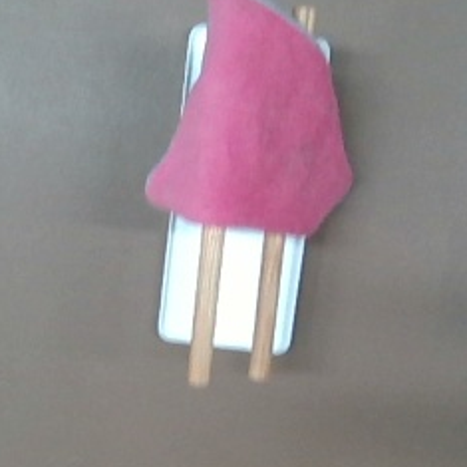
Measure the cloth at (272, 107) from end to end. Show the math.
Actual size: about 13.0 cm
Edges: (235, 226), (299, 23)
Apparent size = sqrt((299 - 235)^2 + (226 - 23)^2) = 213 px
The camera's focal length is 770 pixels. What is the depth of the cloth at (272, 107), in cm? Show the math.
Depth = focal length * actual size / apparent size = 770 * 13.0 / 213 = 47.0 cm
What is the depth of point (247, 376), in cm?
62.8
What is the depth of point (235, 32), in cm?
45.3
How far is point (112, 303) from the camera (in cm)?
61.9
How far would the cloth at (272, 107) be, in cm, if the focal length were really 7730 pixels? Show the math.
Depth = focal length * actual size / apparent size = 7730 * 13.0 / 213 = 471.8 cm
